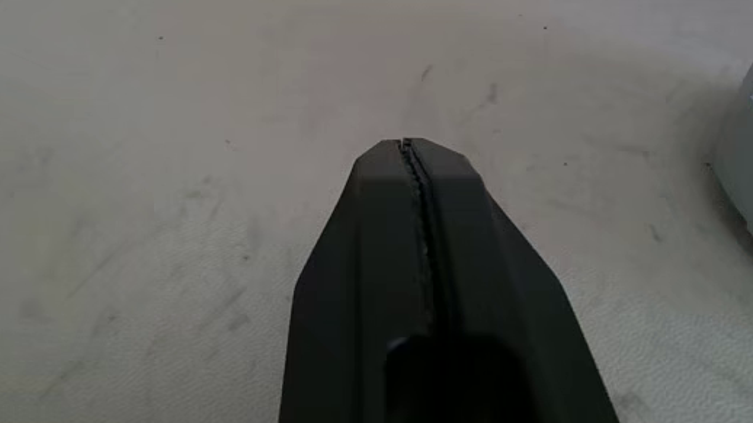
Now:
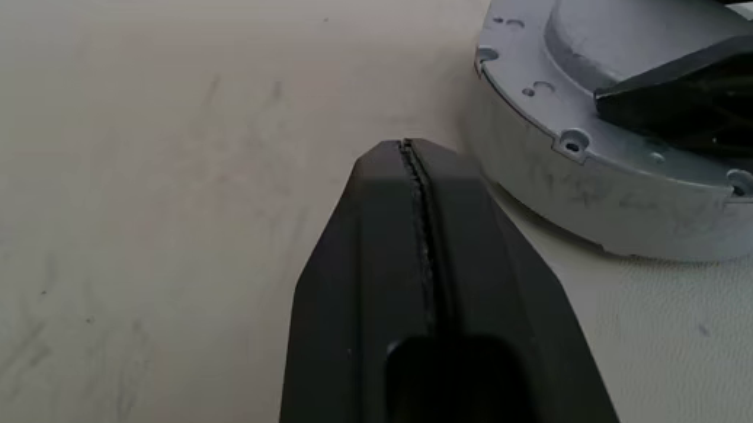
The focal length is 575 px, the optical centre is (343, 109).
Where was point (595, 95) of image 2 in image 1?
out of view
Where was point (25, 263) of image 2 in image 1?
[229, 224]
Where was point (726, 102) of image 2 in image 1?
out of view
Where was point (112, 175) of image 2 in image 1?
[318, 152]
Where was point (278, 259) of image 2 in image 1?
hidden
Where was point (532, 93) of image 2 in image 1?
out of view
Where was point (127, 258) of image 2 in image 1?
hidden
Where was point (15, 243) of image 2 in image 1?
[221, 202]
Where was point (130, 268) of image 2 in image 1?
hidden
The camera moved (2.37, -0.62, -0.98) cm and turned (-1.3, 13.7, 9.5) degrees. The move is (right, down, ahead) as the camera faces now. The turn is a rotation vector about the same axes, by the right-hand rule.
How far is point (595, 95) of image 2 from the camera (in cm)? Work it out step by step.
In image 1: out of view, so can't triangulate
Depth by eye ≈ 13.4 cm
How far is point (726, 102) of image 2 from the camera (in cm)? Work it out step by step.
In image 1: out of view, so can't triangulate
Depth by eye ≈ 11.5 cm
